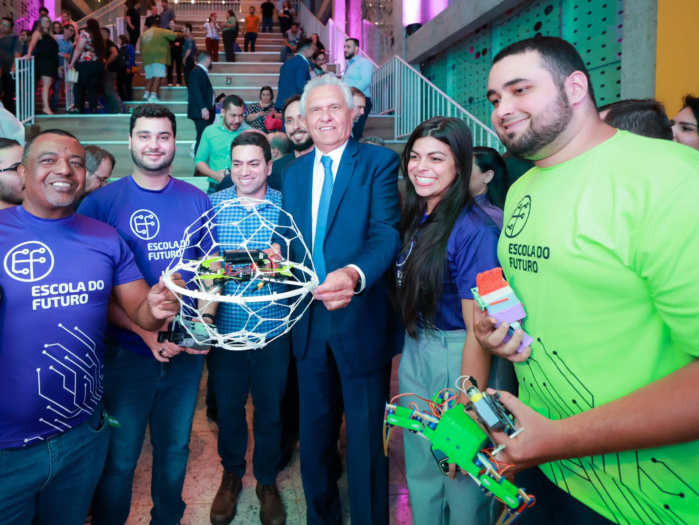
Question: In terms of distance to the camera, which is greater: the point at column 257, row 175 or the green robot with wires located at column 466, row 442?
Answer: the point at column 257, row 175

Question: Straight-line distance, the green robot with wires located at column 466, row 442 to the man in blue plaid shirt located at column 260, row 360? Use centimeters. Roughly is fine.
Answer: 133 centimeters

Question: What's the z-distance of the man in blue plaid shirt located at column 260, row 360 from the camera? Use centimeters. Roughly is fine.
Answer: 237 centimeters

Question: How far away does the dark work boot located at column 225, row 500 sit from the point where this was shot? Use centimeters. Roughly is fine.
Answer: 237 centimeters

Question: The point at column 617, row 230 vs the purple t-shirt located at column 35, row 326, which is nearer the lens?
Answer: the point at column 617, row 230

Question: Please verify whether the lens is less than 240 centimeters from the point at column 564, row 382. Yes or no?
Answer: yes

